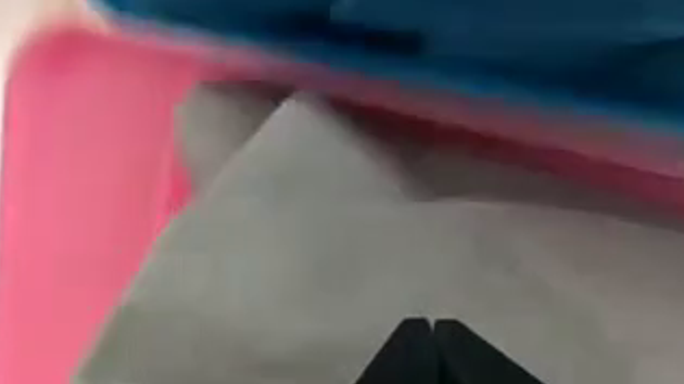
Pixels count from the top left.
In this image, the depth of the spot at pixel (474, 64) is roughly 0.16 metres.
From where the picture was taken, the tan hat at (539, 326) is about 0.15 metres away.
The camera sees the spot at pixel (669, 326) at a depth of 0.15 metres.
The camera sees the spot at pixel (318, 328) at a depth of 0.14 metres.
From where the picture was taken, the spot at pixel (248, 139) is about 0.16 metres away.
